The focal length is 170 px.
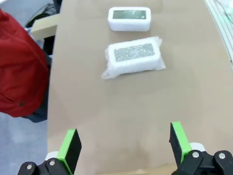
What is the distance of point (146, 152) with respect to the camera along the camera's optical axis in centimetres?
40.6

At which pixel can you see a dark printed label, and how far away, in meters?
(133, 56), 0.440 meters

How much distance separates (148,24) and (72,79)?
0.960ft

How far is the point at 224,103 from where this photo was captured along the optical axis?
1.375ft

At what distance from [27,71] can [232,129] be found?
698 millimetres

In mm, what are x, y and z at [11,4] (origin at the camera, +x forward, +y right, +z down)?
(2128, -1774, -1363)

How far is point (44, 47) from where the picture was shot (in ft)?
5.195

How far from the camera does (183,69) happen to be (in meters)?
0.470

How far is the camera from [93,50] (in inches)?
20.68

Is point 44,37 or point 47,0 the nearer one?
point 44,37

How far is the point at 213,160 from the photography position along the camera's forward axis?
8.5cm

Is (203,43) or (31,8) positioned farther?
(31,8)

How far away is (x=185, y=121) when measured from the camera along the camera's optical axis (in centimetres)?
41.9

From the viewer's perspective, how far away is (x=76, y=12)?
59.4cm

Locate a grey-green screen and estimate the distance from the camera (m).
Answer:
(129, 14), 0.502 m

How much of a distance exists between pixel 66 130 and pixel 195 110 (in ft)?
1.214

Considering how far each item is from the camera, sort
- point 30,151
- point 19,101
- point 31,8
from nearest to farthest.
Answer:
point 19,101
point 30,151
point 31,8

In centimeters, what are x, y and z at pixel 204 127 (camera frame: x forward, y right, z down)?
(40.6, 24.2, 11.1)

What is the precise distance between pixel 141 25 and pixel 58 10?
5.089ft
